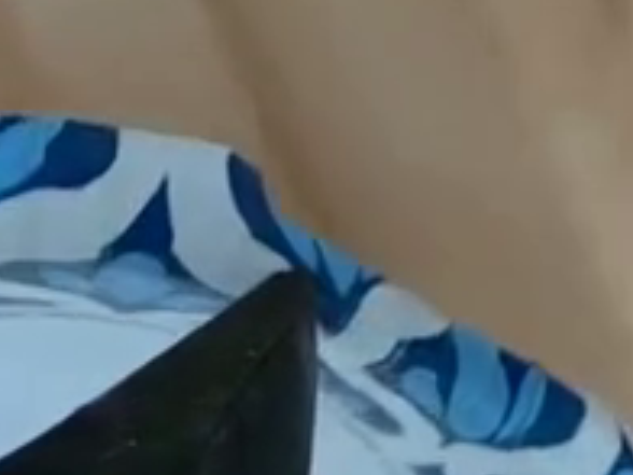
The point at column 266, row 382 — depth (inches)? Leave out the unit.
3.3
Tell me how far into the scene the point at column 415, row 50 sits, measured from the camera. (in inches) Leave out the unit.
5.5
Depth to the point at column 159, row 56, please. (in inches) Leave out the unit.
5.5
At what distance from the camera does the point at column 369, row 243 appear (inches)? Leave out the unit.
6.0
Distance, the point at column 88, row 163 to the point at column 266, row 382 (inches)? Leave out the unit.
1.5
